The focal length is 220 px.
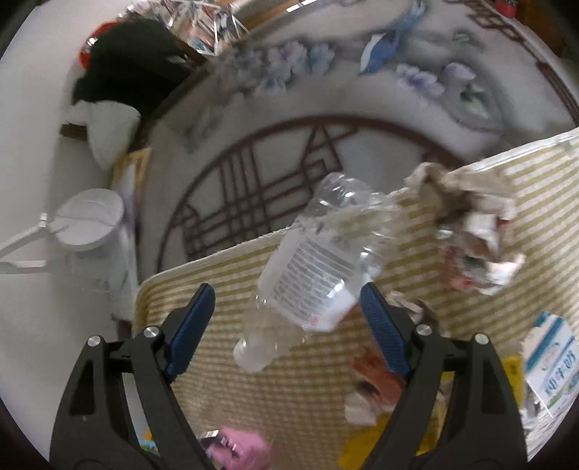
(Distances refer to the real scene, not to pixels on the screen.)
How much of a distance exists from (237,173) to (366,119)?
0.451 ft

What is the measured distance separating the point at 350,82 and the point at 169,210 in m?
0.27

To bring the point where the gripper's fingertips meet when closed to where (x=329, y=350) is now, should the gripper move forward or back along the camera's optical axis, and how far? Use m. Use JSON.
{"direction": "forward", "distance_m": 0.026}

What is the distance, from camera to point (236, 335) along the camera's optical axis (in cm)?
19.8

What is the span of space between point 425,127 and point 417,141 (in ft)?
0.05

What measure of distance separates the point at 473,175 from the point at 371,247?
64 mm

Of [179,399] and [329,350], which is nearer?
[329,350]

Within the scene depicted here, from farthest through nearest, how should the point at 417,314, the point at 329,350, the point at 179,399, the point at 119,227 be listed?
the point at 119,227
the point at 179,399
the point at 329,350
the point at 417,314

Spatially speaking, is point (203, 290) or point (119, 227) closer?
point (203, 290)

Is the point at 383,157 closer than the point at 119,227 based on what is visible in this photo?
Yes

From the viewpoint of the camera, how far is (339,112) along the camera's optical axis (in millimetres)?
178

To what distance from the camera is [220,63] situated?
11.19 inches

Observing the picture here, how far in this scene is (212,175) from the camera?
0.797 feet

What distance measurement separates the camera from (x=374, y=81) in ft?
0.54

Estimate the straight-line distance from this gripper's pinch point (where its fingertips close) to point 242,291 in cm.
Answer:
8.6

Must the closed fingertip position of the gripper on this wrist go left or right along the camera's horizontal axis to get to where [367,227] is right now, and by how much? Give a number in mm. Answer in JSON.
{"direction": "right", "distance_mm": 39}

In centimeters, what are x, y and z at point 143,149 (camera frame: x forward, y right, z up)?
(35.8, -28.9, 15.5)

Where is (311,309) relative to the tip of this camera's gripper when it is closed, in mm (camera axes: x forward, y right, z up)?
(-12, 12, -9)

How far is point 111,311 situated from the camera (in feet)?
1.17

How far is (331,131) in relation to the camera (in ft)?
0.59

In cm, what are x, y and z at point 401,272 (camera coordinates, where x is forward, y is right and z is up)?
(14.0, 8.0, -3.2)

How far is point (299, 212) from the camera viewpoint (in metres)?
0.18

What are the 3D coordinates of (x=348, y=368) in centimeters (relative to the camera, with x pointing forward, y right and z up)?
(14.6, 4.8, -11.2)

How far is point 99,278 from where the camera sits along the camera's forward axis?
311 millimetres

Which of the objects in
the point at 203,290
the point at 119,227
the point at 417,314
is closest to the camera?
the point at 203,290

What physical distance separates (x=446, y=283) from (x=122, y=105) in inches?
24.12

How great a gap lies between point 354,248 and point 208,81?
344 mm
